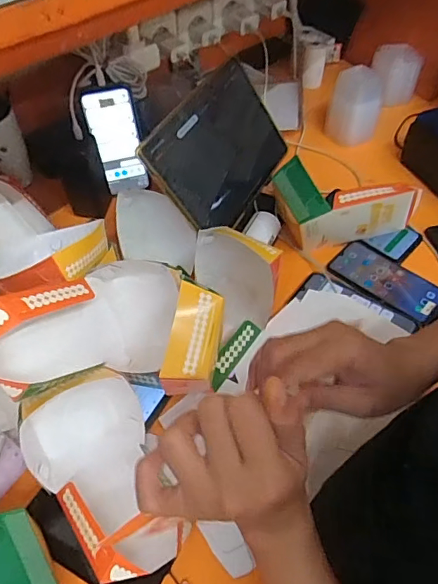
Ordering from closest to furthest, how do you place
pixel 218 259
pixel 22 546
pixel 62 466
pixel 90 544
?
pixel 22 546 → pixel 90 544 → pixel 62 466 → pixel 218 259

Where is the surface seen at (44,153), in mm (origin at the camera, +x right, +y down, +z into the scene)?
(-301, -237, 855)

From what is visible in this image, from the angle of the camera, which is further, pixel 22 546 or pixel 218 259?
pixel 218 259

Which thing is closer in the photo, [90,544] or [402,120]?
[90,544]

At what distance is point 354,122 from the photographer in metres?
0.847

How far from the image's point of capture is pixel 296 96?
931mm

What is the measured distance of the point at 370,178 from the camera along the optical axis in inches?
32.91

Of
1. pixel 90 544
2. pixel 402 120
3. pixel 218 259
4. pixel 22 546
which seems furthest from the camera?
pixel 402 120

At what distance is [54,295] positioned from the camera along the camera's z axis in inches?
19.79

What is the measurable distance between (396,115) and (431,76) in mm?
157

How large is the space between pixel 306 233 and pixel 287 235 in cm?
7.4

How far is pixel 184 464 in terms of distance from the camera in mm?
224

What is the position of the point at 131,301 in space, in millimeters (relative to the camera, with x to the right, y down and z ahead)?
(-108, 13, 591)

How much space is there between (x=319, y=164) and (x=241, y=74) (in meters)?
0.216

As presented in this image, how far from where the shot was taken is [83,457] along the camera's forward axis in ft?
1.833

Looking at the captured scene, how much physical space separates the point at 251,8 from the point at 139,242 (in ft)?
1.853

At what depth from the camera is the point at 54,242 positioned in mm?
659

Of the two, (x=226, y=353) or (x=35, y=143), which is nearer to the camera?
(x=226, y=353)

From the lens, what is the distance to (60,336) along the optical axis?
0.572 metres

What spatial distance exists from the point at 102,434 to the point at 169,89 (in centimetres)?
67.8

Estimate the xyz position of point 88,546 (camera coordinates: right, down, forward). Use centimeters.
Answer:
(-12.9, 25.0, 45.8)

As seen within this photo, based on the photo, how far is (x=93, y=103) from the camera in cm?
74.9

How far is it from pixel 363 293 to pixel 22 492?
0.501 metres
